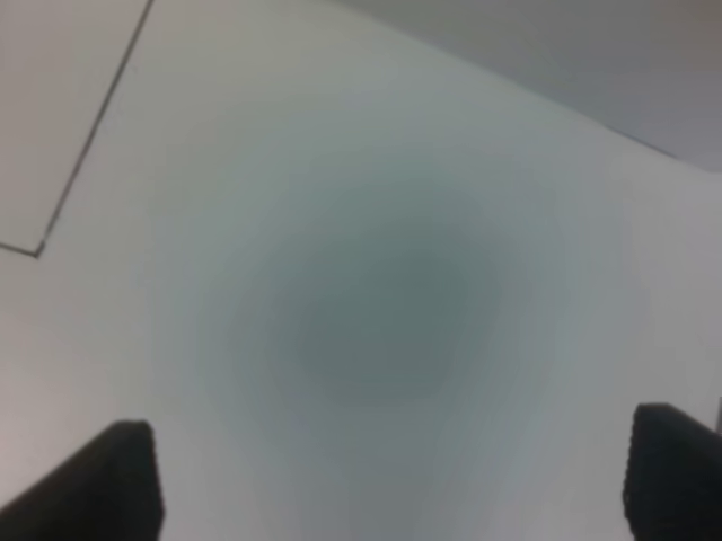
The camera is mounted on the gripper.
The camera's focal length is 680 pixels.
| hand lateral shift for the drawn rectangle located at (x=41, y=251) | Left: 18.3 centimetres. |
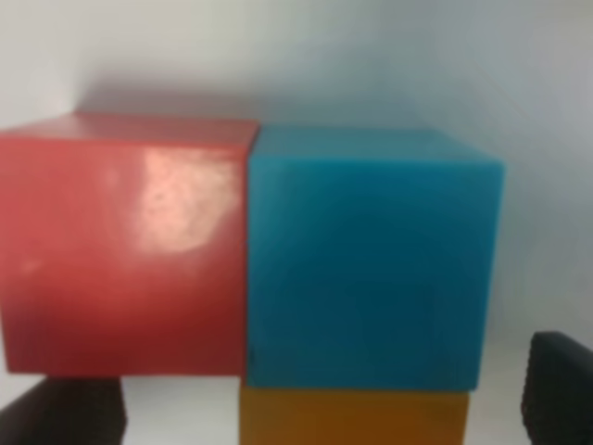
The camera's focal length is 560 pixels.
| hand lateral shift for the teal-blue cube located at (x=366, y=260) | Right: 0.7 centimetres. |
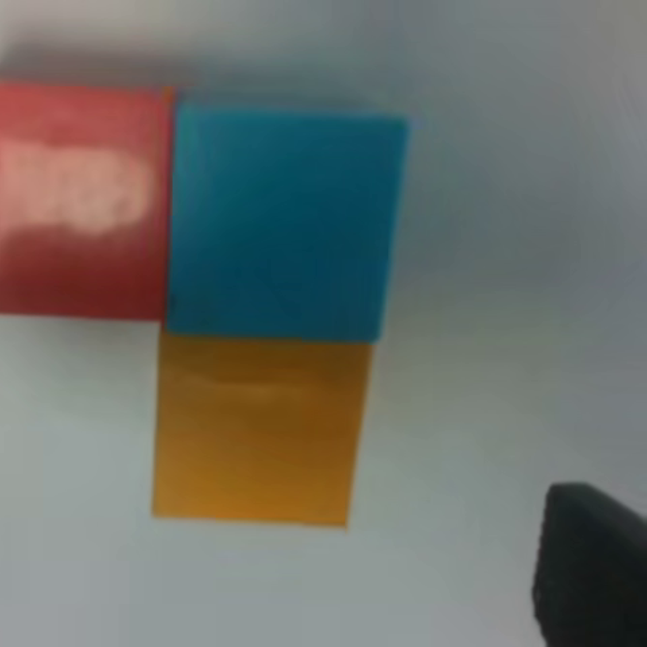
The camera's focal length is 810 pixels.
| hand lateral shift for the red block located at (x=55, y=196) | Left: 3.2 centimetres. |
